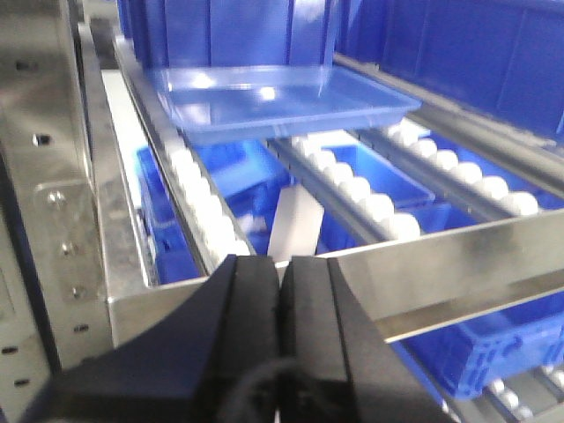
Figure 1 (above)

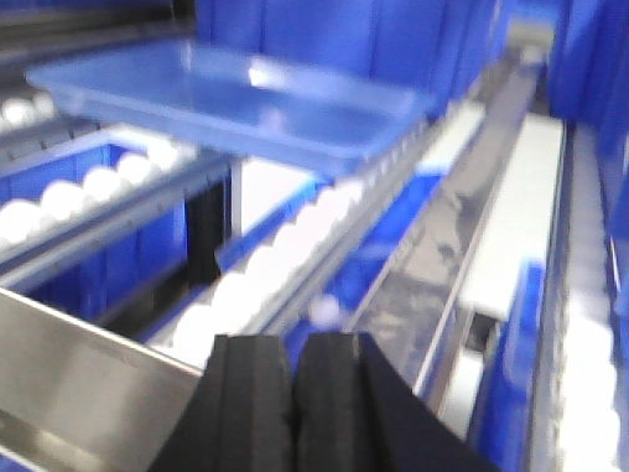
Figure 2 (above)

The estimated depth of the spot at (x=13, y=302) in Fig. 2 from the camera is 0.251 m.
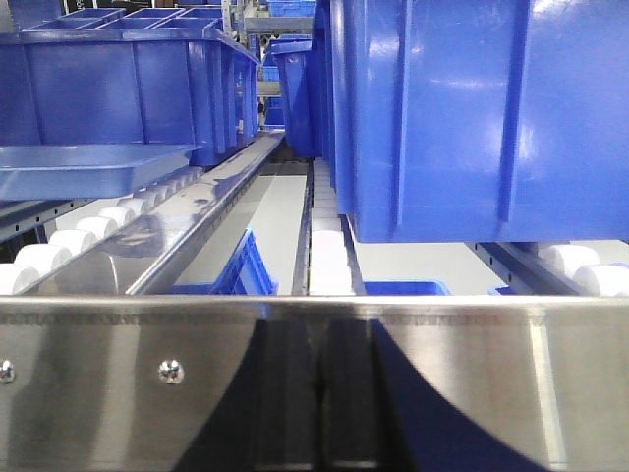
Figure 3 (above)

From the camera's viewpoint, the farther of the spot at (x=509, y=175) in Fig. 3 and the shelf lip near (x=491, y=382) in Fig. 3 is the spot at (x=509, y=175) in Fig. 3.
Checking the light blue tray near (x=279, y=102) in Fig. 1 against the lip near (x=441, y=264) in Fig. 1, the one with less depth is the lip.
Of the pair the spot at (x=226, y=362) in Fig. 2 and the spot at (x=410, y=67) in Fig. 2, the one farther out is the spot at (x=410, y=67) in Fig. 2.
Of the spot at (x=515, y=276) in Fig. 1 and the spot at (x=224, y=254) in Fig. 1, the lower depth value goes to the spot at (x=224, y=254) in Fig. 1.
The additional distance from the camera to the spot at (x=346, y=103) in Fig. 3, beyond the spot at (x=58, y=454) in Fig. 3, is 0.149 m.
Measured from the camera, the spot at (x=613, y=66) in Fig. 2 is 0.669 m away.
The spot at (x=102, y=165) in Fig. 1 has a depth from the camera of 0.352 m.
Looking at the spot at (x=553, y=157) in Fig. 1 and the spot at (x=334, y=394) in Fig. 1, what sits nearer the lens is the spot at (x=334, y=394) in Fig. 1.
